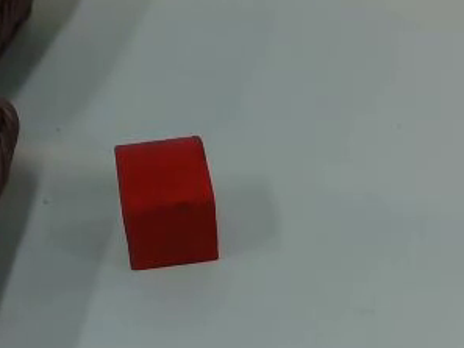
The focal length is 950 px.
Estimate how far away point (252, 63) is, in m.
0.632
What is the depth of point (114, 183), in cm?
56.3
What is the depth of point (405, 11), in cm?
66.1
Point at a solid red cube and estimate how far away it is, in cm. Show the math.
Location: (164, 184)
Endpoints: (160, 142), (175, 264)
Size in pixels = √((175 − 160)² + (264 − 142)²) = 123 px
True size ≈ 6.6 cm
Depth = focal length × true size ÷ size in pixels = 950 × 6.6 ÷ 123 = 51.0 cm
